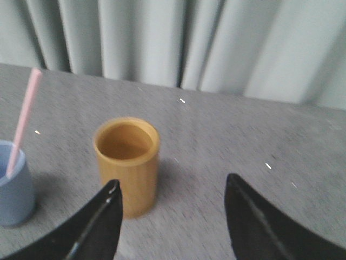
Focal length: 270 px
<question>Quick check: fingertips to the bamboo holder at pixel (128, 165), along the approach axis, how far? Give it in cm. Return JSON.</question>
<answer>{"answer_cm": 16.4}</answer>
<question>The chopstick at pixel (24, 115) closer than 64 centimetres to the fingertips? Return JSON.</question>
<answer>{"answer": true}</answer>
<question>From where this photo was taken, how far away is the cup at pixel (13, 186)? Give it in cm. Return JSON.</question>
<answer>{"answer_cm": 31.3}</answer>
